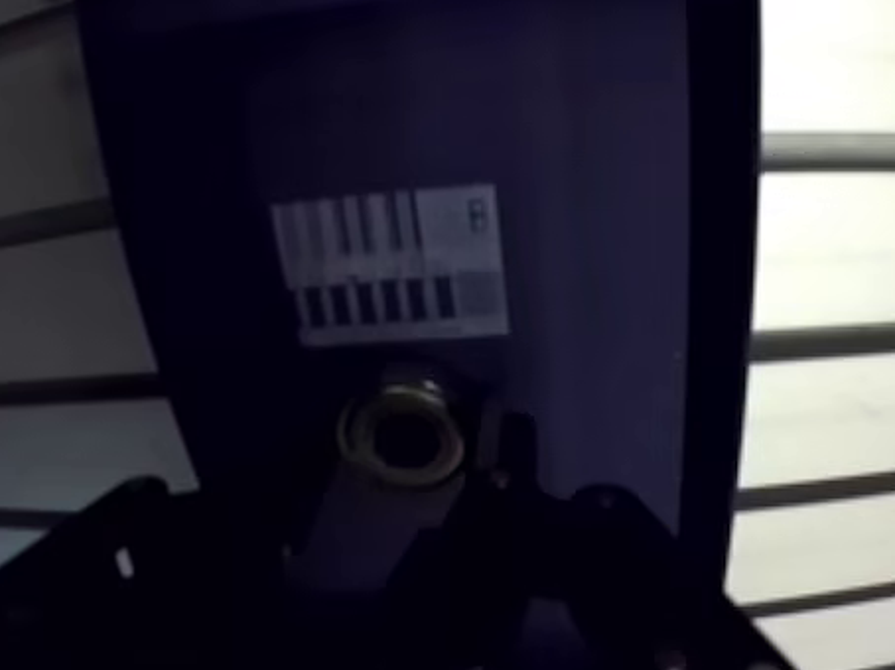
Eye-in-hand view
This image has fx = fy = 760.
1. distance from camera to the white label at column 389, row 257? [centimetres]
It's 16.4 cm away.
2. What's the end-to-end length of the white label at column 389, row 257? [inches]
I make the white label at column 389, row 257 about 2.0 in.
